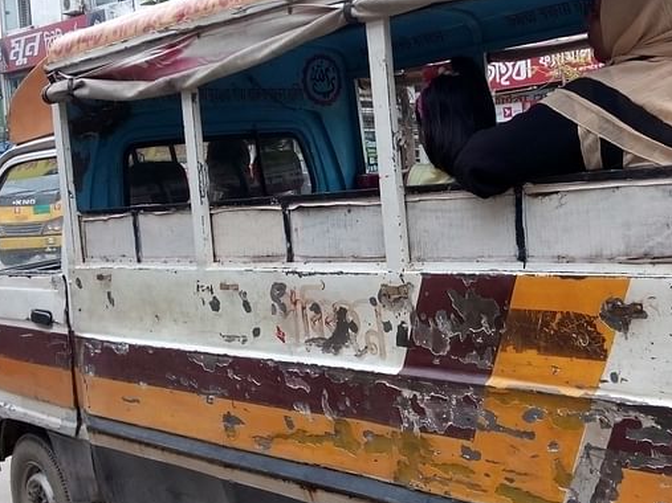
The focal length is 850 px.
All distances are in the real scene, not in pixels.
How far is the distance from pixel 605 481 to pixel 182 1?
6.71 ft

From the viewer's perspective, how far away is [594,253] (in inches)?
78.6

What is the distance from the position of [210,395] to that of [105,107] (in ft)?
4.53

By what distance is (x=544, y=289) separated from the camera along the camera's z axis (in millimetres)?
2052

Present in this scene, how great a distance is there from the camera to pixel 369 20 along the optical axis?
2329mm

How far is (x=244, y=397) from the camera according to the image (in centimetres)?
288

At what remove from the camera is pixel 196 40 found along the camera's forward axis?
9.34 ft

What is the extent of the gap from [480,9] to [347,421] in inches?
72.9

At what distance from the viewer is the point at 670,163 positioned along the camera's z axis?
1.96 m

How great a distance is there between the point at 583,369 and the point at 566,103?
667 mm

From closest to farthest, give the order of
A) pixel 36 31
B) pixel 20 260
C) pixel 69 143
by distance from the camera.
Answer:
pixel 69 143, pixel 20 260, pixel 36 31

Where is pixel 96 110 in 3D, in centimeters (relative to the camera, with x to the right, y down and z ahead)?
(-101, -60, 362)

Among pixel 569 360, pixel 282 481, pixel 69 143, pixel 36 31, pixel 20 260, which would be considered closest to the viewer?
pixel 569 360

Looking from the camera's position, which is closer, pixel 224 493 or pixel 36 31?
pixel 224 493

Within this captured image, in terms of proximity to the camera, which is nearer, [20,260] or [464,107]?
[464,107]

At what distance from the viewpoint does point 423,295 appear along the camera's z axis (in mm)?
2316

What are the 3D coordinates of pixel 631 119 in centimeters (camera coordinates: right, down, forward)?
(73, -32, 204)

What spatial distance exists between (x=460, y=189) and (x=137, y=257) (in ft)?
5.01

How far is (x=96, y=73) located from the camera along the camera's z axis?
10.6 ft

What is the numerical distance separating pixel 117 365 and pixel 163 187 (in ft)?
3.13

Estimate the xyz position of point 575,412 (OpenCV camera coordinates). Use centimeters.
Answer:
(57, 38, 201)

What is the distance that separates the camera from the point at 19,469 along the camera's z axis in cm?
426

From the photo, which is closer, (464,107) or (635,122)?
(635,122)
